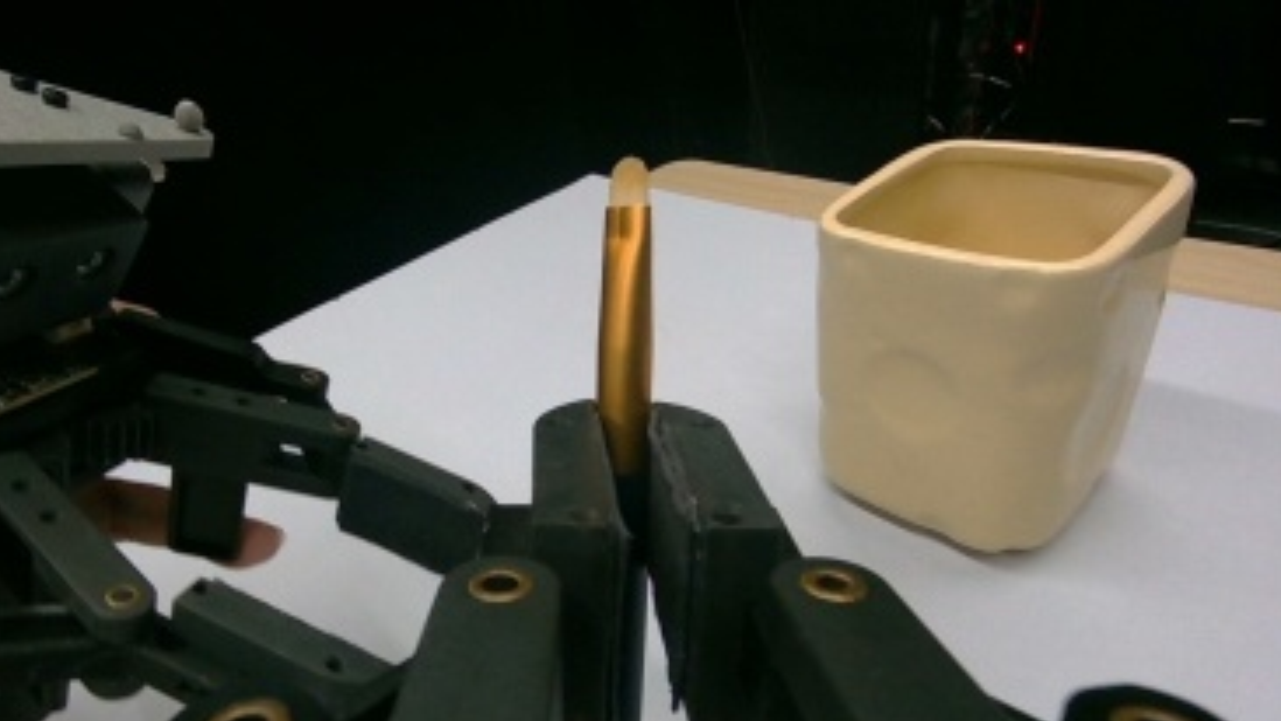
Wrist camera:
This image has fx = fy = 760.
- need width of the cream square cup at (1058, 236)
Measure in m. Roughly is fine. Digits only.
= 0.10
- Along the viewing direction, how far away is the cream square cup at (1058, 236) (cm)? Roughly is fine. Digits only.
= 25
